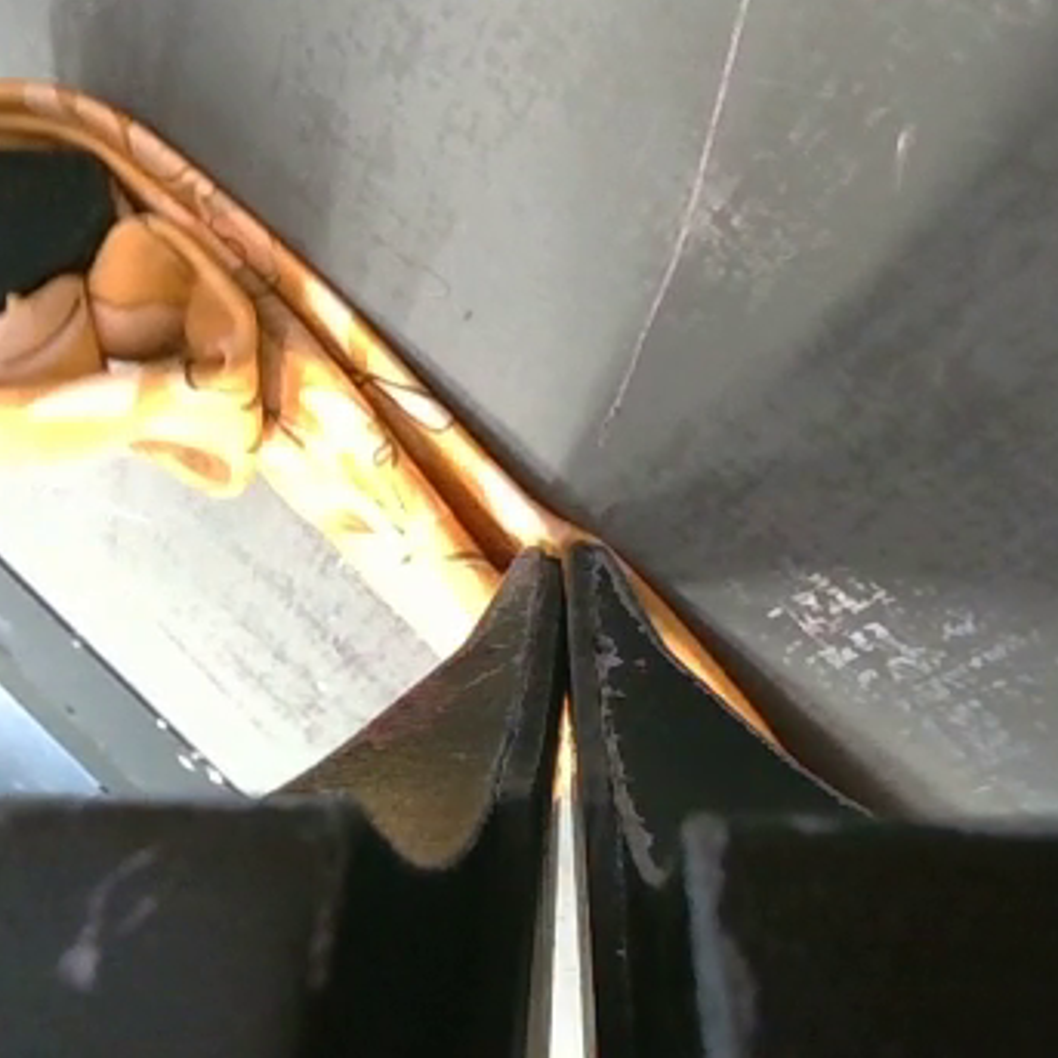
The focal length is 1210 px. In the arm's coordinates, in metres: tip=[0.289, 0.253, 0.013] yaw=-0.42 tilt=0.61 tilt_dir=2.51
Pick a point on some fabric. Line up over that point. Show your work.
Fabric: pixel (202, 353)
Spot straight below the gripper: (581, 560)
Gap right in the image ~ -0.050 m
Gap up in the image ~ 0.017 m
Image right, in the arm's axes = (cos(yaw), sin(yaw)) = (cos(-0.42), sin(-0.42)) = (0.913, -0.408)
Image up, in the arm's axes = (-sin(yaw), cos(yaw)) = (0.408, 0.913)
Move = gap right * image right + gap up * image up = -0.050 * (0.913, -0.408) + 0.017 * (0.408, 0.913) = (-0.039, 0.036) m
Target = tip + move = (0.289, 0.253) + (-0.039, 0.036) = (0.250, 0.289) m
Distance to move = sqrt((-0.039)**2 + 0.036**2) = 0.053 m
Lined up before the move (within 0.02 m)? 0.053 >= 0.02, so no
